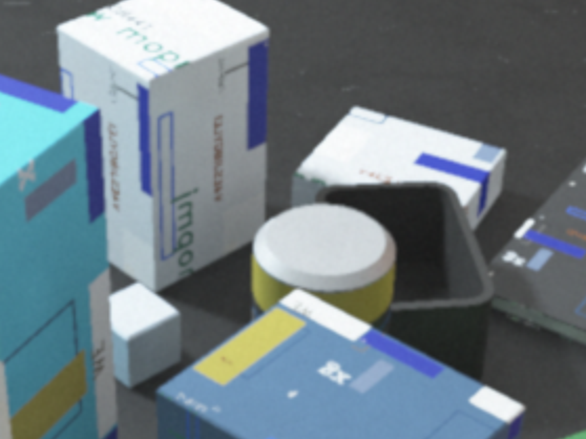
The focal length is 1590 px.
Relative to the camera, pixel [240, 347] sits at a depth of 49.0 cm.
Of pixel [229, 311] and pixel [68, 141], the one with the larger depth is pixel [229, 311].
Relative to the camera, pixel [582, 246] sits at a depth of 81.2 cm.
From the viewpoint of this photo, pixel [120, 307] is 72.6 cm away.
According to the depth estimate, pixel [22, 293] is 58.2 cm from the camera.
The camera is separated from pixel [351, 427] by 46.1 cm.
